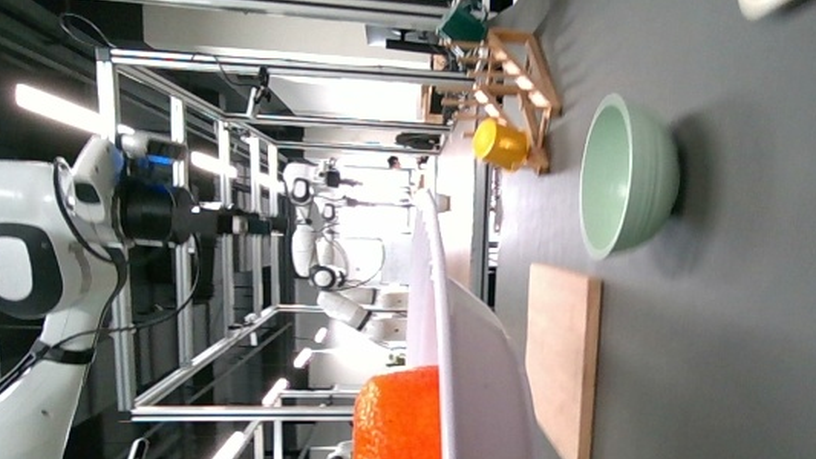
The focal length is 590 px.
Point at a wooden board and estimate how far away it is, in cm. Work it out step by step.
Pixel: (565, 299)
Edge pixels: (555, 447), (566, 272)
Apparent span = √((566 - 555)² + (447 - 272)²) = 175 px
True span ≈ 23.9 cm
Depth = focal length × true span / apparent span = 590 × 23.9 / 175 = 80.6 cm
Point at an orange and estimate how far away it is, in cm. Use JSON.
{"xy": [398, 406], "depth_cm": 20.0}
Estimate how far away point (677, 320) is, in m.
0.49
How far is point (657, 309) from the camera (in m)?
0.53
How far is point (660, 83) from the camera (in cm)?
53.3
